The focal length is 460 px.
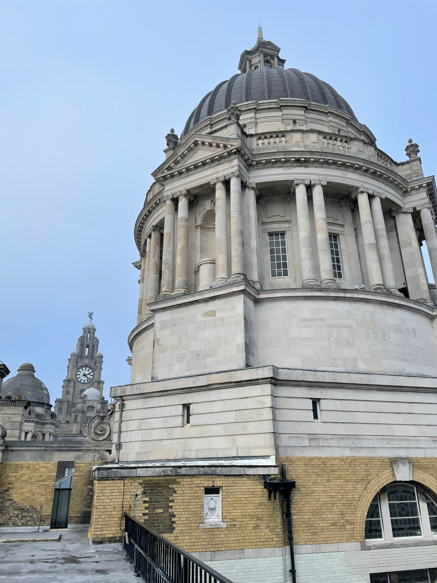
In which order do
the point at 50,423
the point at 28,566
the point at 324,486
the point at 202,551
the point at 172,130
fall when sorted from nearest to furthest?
the point at 28,566
the point at 202,551
the point at 324,486
the point at 172,130
the point at 50,423

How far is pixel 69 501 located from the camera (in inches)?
843

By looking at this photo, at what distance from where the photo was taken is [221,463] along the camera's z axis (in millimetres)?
14844

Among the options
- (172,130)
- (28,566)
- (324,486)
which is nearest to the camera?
(28,566)

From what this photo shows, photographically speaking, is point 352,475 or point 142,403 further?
point 142,403

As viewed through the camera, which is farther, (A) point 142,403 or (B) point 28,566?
(A) point 142,403

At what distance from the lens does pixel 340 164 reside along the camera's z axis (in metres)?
25.2

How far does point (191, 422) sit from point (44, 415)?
4735 cm

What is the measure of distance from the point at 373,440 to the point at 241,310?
727 centimetres

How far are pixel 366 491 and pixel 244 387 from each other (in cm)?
553

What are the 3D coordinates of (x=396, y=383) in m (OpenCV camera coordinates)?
(7.04, 3.63, 18.22)

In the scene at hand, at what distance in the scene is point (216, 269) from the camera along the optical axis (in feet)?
73.1

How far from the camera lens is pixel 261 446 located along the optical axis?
16031 mm

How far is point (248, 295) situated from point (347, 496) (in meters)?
8.97

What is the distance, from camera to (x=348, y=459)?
16.5m

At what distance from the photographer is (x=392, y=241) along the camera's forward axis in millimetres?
27953

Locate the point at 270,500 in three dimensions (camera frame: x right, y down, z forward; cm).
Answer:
(165, 661, 1459)

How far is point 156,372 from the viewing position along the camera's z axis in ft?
69.9

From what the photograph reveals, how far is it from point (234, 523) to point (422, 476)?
767 cm

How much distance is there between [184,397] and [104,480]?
6200 mm

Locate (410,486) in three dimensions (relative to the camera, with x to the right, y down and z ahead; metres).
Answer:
(7.10, 7.20, 17.05)

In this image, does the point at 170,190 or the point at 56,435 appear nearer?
the point at 170,190

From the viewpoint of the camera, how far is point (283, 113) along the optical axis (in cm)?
3206
